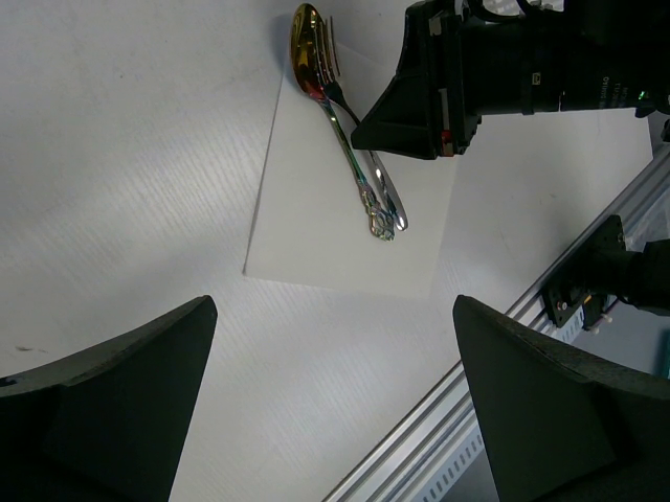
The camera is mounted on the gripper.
<question>If a zoomed-in crop is centered on the aluminium rail at (450, 395) and I want it on the gold-bowled spoon at (309, 47) instead, which way do I slide the crop, right or left?</question>
<answer>left</answer>
<question>If the arm reached for the image centre instead of the aluminium rail at (450, 395), which way would it need to shift to reach the aluminium rail at (450, 395), left or right?</question>
<answer>right</answer>
<question>If the camera may only move in a straight line, which of the gold-bowled spoon at (309, 47) or the aluminium rail at (450, 395) is the longer trip to bump?</question>
<answer>the aluminium rail</answer>
